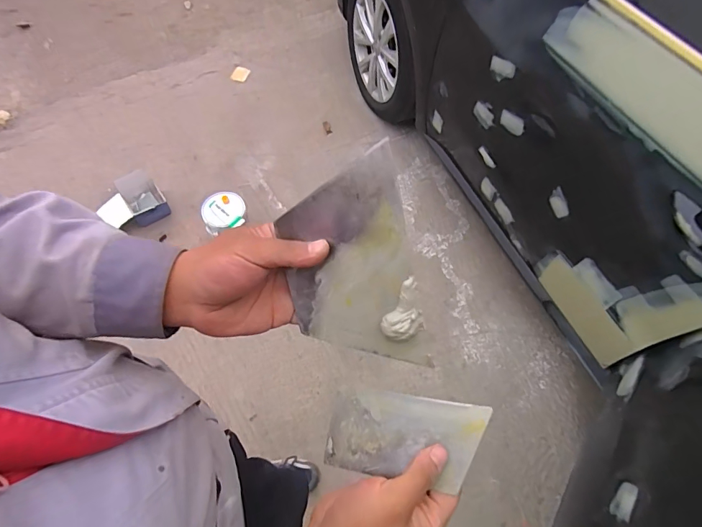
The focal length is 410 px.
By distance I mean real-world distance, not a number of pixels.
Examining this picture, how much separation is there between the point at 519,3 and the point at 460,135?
1.897 ft

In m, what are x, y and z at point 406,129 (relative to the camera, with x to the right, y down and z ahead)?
(0.260, -0.623, 1.899)

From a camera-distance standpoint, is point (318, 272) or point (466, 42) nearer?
point (318, 272)

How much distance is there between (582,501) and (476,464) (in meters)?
0.422

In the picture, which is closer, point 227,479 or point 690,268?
point 227,479

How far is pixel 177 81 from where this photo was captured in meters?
2.000

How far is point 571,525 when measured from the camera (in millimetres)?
857

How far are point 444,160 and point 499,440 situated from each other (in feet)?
3.766

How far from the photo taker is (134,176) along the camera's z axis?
1.648 meters

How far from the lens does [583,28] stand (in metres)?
0.897

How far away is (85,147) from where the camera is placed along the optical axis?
72.31 inches

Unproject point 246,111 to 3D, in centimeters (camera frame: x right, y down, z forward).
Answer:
(-50.3, -73.1, 196.0)

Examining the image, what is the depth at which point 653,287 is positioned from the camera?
0.890m

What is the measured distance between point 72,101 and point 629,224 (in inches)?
90.32

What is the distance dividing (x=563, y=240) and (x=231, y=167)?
1346mm

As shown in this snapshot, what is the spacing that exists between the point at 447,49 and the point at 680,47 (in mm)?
747

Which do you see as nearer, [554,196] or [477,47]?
[554,196]

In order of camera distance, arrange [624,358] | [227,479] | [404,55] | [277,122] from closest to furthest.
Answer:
[227,479]
[624,358]
[404,55]
[277,122]

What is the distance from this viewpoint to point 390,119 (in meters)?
1.867

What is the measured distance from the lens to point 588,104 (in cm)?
89.1

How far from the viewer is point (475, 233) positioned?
1.661 m

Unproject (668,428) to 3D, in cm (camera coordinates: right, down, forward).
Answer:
(59.7, 30.9, 76.3)

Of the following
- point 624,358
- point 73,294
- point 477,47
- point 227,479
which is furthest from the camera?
point 477,47
